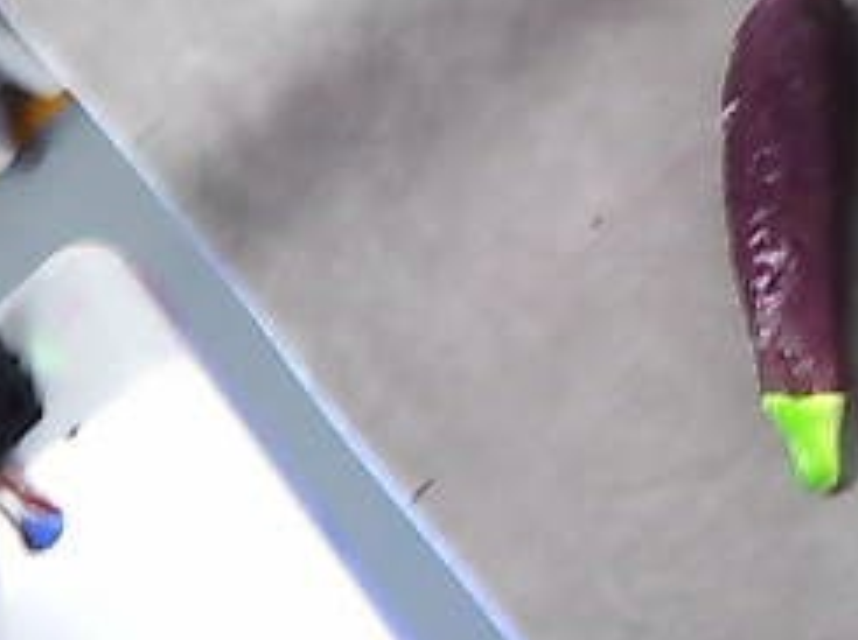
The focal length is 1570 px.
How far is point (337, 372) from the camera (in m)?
0.56
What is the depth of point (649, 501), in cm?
49.1
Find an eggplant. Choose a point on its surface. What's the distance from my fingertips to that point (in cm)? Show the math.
Where the fingertips would meet: at (555, 549), depth ≈ 13.4 cm
Eggplant: at (789, 85), depth ≈ 49.1 cm
Ahead = object depth - fingertip depth = 49.1 - 13.4 = 35.7 cm
Right of the fingertips ≈ 7.3 cm
Down from the fingertips ≈ -7.6 cm
Distance = √(ahead² + right² + down²) = √(35.7² + 7.3² + (-7.6)²) = 37.2 cm
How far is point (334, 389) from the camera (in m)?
0.56
